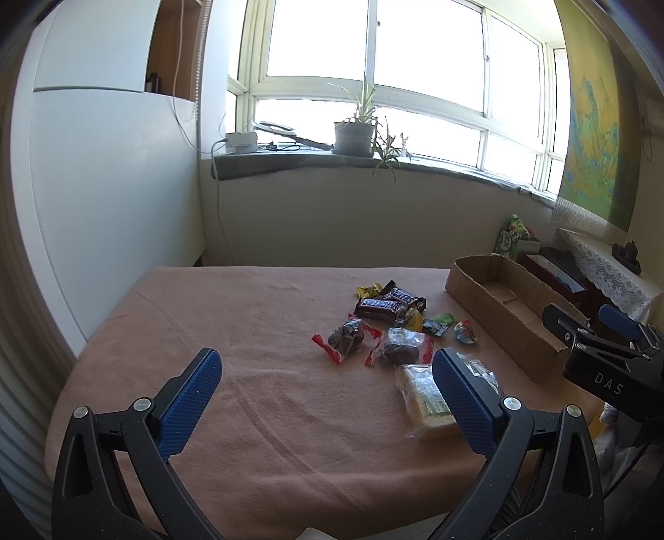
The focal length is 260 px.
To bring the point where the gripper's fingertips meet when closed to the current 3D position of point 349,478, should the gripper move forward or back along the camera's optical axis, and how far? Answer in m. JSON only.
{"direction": "forward", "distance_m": 0.041}

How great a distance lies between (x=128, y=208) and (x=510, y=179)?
225.5 cm

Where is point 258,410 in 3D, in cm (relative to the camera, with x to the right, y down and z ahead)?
(-7.0, 13.7, 22.9)

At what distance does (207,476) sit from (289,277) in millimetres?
355

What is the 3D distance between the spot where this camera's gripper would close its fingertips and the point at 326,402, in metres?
0.152

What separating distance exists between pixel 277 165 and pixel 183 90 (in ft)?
1.354

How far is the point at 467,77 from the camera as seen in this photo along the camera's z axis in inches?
46.43

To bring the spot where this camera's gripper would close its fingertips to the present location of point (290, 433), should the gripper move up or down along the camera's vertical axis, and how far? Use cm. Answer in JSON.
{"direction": "down", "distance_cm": 11.6}

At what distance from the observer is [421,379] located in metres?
0.229

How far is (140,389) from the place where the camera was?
22.0 centimetres

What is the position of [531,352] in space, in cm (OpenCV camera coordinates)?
(27.6, 10.3, 25.1)

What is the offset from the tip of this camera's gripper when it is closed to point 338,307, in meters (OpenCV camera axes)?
(0.018, 0.014, 0.265)

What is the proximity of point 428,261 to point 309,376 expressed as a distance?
0.822 metres

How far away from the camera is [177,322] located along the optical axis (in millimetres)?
333

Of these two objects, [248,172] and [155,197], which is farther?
[248,172]

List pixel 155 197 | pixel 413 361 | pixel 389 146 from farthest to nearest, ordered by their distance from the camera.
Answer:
pixel 389 146 → pixel 155 197 → pixel 413 361

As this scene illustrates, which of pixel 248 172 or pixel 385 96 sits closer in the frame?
pixel 248 172

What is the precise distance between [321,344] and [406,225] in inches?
27.06

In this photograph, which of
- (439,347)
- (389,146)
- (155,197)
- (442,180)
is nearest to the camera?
(439,347)

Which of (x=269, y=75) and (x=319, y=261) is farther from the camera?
(x=269, y=75)

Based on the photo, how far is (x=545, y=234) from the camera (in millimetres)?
927

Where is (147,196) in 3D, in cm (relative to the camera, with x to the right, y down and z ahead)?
(-40.6, -18.0, 45.2)

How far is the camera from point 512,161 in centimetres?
147.9

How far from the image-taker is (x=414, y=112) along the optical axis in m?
1.306

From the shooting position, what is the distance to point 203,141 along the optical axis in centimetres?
68.6

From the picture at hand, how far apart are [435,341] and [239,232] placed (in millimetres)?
714

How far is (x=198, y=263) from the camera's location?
0.849 meters
